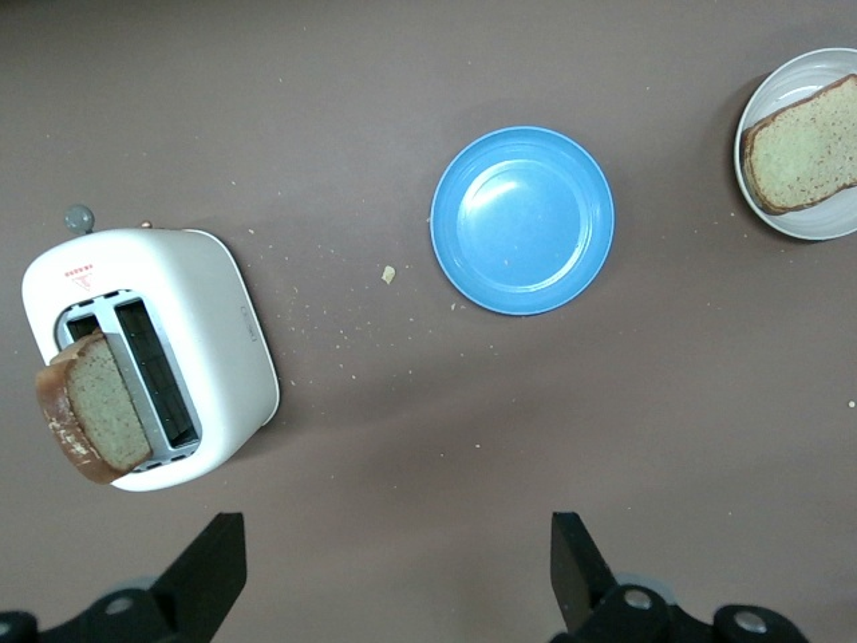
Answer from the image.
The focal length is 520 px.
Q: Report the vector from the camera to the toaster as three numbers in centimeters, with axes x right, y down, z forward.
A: [-21.7, -2.7, 41.9]
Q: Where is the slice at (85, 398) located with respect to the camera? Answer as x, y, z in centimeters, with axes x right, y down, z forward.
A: [-25.3, 5.2, 37.4]
